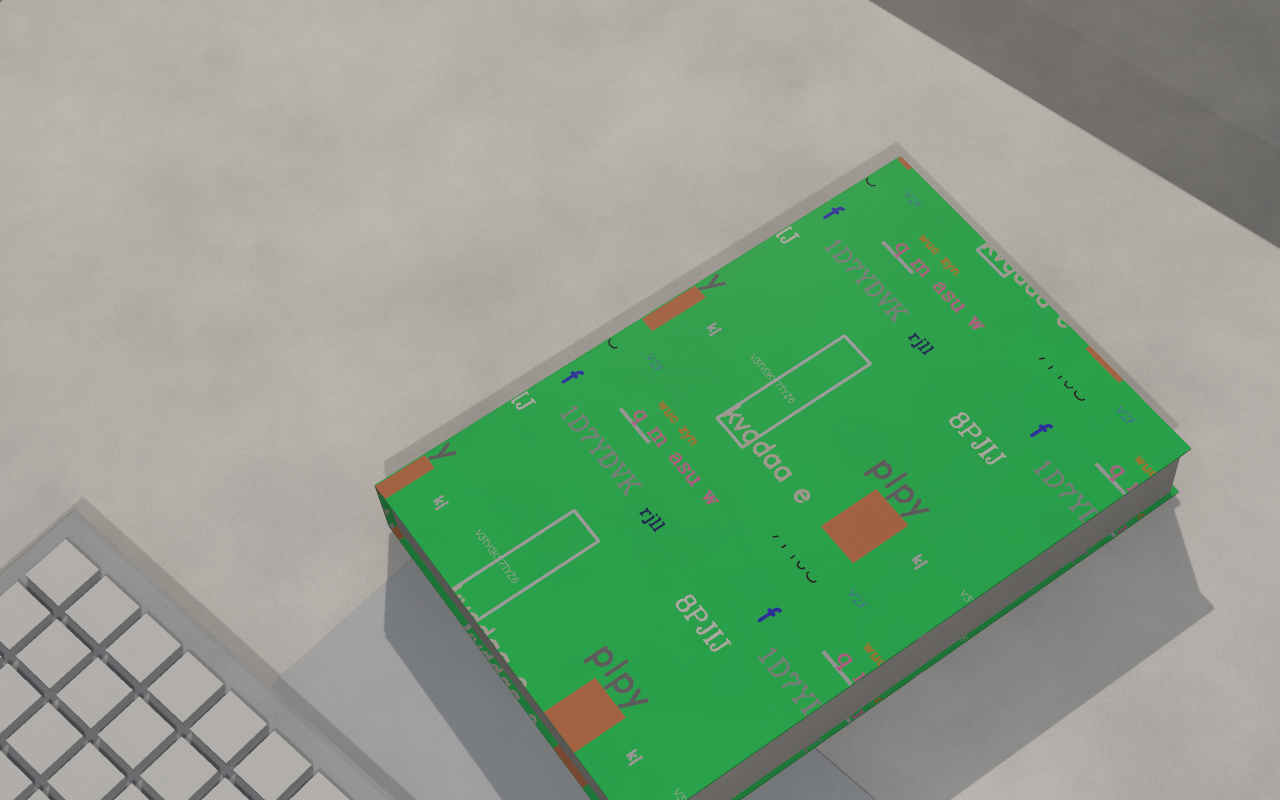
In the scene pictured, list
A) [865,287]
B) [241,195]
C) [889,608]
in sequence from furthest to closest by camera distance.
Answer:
[241,195] > [865,287] > [889,608]

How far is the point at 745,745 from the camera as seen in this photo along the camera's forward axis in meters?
0.623

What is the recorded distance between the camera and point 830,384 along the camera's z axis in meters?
0.681

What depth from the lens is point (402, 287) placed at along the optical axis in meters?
0.746

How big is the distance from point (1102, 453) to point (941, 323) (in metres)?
0.065

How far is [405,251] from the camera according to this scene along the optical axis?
0.753 meters

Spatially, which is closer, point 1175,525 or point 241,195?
point 1175,525

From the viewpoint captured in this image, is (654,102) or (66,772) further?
(654,102)

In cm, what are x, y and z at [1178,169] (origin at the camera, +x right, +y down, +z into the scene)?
(40.4, -17.3, 168.6)

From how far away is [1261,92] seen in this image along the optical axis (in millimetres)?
1718

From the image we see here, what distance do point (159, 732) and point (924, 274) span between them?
0.269 m

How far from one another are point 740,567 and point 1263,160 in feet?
3.758

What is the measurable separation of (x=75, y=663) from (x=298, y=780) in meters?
0.079

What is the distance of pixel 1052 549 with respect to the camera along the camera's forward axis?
2.153 feet

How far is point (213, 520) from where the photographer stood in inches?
27.74

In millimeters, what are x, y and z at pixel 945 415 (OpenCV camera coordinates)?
(92, 5, 673)

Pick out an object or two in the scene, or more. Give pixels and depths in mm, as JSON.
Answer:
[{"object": "book", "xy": [779, 496], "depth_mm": 663}]

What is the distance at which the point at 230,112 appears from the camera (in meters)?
0.789
